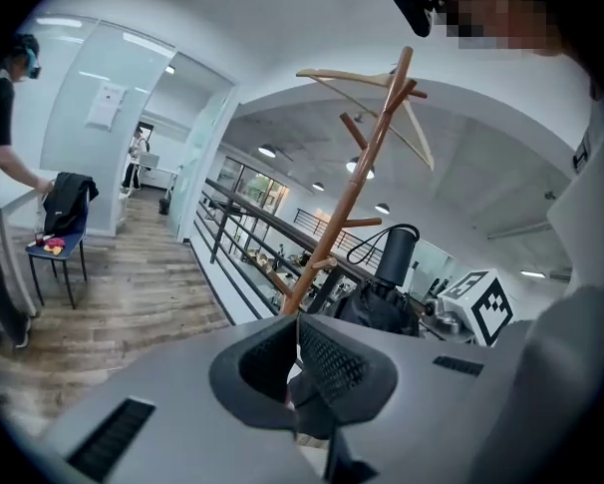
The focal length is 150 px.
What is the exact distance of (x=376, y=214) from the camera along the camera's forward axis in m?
5.14

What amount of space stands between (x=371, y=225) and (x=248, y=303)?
4.230ft

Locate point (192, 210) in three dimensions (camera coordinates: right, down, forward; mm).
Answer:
(-1592, -470, 1886)

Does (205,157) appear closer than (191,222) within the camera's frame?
Yes

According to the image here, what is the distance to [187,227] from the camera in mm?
1933

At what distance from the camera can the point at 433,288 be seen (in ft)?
14.50

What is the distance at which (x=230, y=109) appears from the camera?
1.57 metres

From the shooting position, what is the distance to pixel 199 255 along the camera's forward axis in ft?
5.86

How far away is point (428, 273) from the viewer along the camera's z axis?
175.73 inches

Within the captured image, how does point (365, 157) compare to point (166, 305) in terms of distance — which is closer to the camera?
point (365, 157)

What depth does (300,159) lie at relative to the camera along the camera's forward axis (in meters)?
4.98

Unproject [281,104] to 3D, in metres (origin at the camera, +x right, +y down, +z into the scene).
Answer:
(-0.230, -1.629, 1.406)

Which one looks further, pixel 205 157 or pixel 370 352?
pixel 205 157

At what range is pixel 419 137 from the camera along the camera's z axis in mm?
324

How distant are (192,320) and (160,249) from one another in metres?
1.22

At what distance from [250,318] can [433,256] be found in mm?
6035

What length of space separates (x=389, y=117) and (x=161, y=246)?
2.53m
